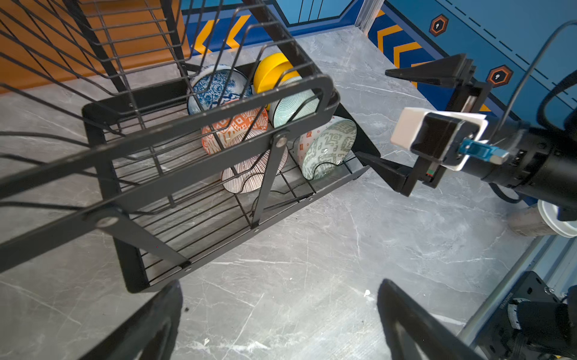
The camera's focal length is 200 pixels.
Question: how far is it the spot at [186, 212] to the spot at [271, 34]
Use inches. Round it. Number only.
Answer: 11

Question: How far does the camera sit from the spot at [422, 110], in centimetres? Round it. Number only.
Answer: 16

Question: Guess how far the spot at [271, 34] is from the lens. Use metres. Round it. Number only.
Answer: 0.17

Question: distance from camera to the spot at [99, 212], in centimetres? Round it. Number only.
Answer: 9

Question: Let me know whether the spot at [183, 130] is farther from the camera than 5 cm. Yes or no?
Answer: Yes

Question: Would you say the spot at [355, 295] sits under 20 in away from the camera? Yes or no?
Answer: Yes

